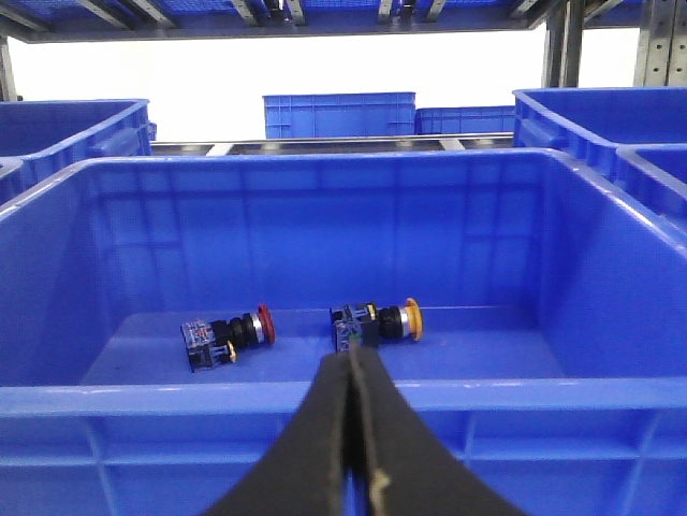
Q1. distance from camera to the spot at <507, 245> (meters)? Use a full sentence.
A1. From the viewpoint of this photo, the spot at <507, 245> is 0.503 m away.

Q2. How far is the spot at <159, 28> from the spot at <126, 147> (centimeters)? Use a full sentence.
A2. The spot at <126, 147> lies at a distance from the spot at <159, 28> of about 163.3 cm.

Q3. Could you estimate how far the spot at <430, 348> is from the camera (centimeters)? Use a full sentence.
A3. The camera is separated from the spot at <430, 348> by 47.5 cm.

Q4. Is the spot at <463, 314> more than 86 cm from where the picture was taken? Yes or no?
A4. No

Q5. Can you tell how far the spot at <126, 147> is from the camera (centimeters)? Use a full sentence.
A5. From where the picture was taken, the spot at <126, 147> is about 67.7 cm away.

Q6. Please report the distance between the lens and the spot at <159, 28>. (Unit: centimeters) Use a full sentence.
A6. From the viewpoint of this photo, the spot at <159, 28> is 207.7 cm away.

